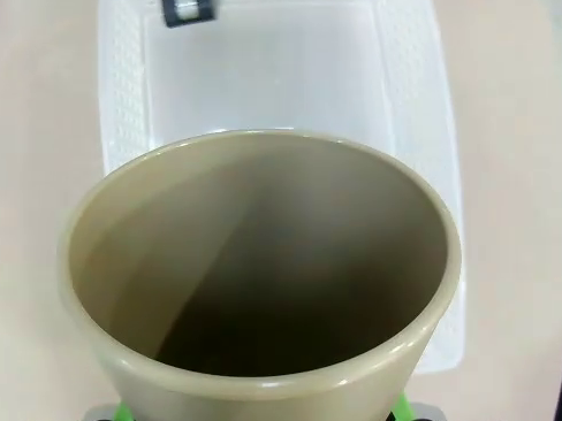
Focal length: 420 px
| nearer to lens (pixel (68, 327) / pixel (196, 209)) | pixel (196, 209) |
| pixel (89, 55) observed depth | 303 millimeters |
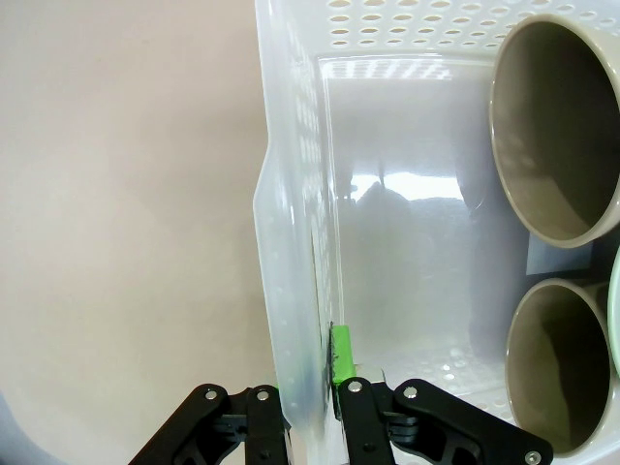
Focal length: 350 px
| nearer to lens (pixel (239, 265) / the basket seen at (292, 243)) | the basket seen at (292, 243) |
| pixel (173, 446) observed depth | 74 millimeters |
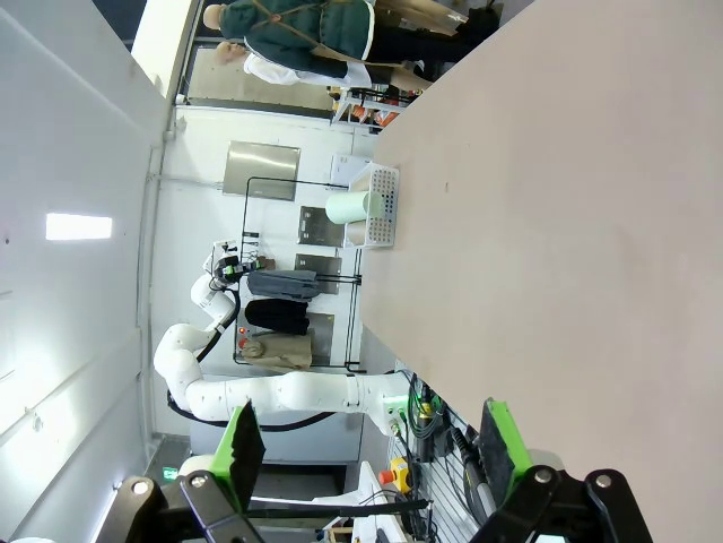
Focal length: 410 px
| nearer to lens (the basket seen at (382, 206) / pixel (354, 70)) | the basket seen at (382, 206) |
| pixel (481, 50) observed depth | 575 millimeters |
